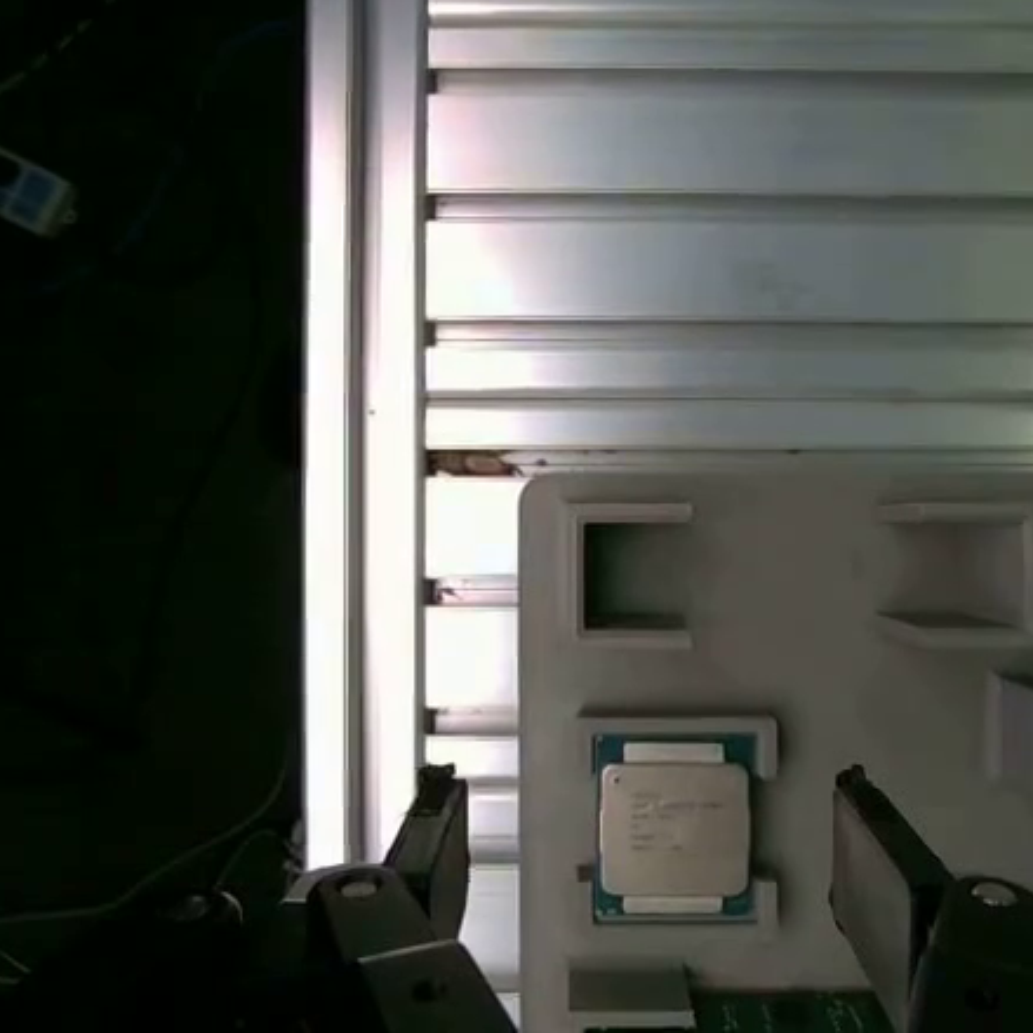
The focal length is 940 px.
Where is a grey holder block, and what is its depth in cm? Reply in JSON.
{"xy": [968, 580], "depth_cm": 27.9}
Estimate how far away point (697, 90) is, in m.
0.290
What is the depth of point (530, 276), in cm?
29.0
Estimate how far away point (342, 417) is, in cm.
28.7
